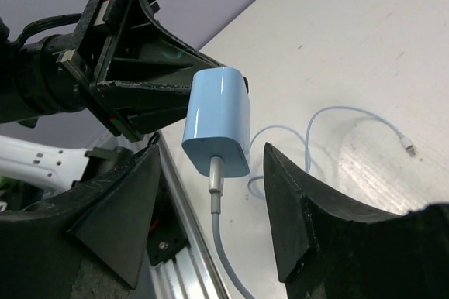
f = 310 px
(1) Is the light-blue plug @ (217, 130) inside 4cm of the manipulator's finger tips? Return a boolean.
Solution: True
